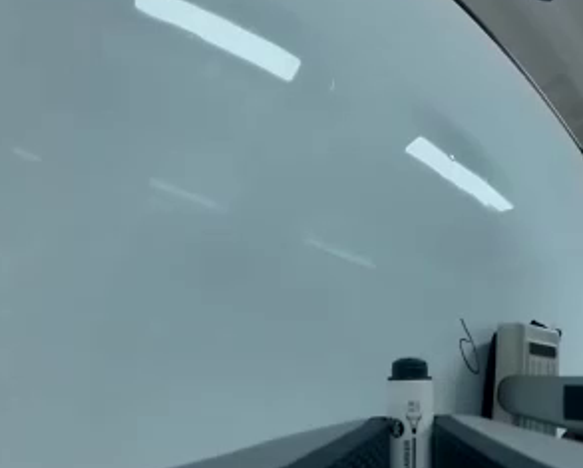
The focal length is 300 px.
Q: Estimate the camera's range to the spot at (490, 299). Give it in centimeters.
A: About 21.5 cm.
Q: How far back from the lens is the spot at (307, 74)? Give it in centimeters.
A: About 20.9 cm.
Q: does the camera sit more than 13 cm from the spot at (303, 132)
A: Yes.
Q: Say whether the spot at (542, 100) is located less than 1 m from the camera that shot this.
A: Yes.
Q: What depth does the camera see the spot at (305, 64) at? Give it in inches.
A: About 8.3 in.
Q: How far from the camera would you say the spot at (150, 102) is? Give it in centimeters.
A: About 16.3 cm.
